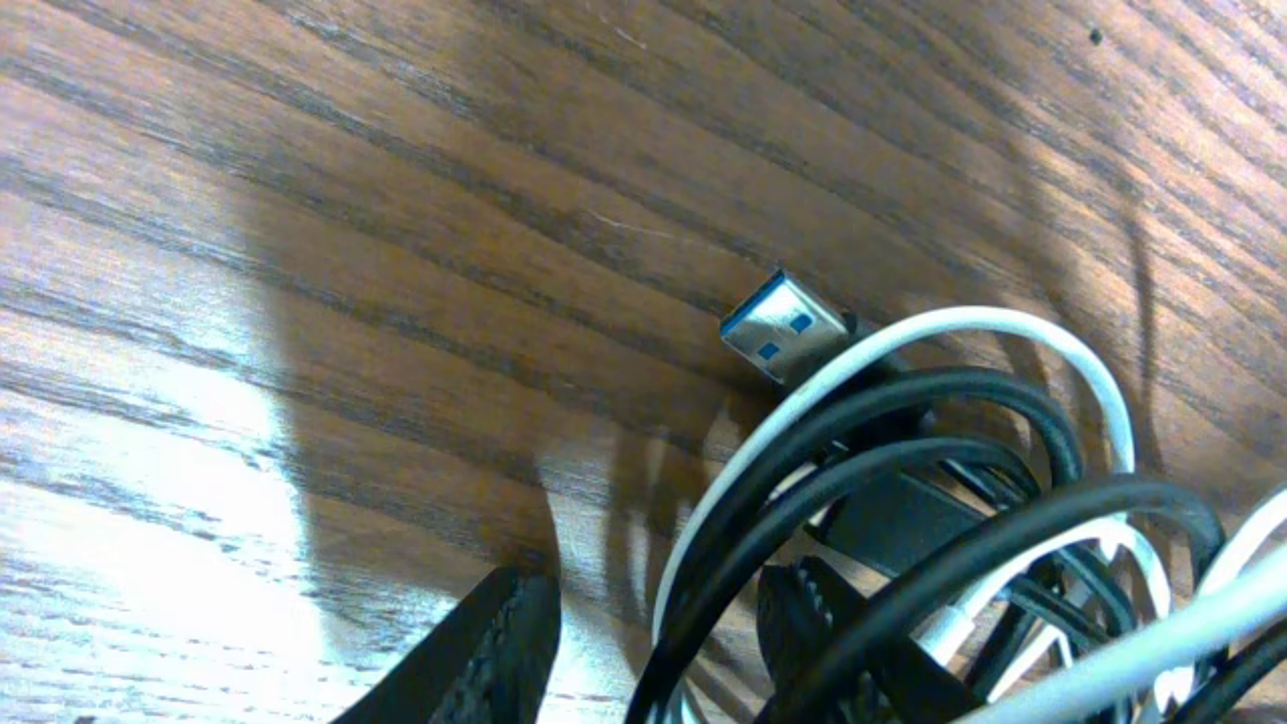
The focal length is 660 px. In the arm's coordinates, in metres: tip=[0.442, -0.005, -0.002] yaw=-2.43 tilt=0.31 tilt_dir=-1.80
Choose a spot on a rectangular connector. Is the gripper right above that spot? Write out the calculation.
Rectangular connector: at (785, 330)
Where the gripper would land: (638, 586)
Gap right in the image ≈ 0.020 m
Gap up in the image ≈ 0.038 m
Image right, in the arm's axes = (cos(yaw), sin(yaw)) = (cos(-2.43), sin(-2.43)) = (-0.757, -0.653)
Image up, in the arm's axes = (-sin(yaw), cos(yaw)) = (0.653, -0.757)
Move = gap right × image right + gap up × image up = 0.020 × (-0.757, -0.653) + 0.038 × (0.653, -0.757) = (0.010, -0.042) m
New position = tip + move = (0.442, -0.005) + (0.010, -0.042) = (0.452, -0.047) m
Distance to move = √(0.010² + (-0.042)²) = 0.043 m
Lined up (within 0.02 m)? 0.043 ≥ 0.02, so no
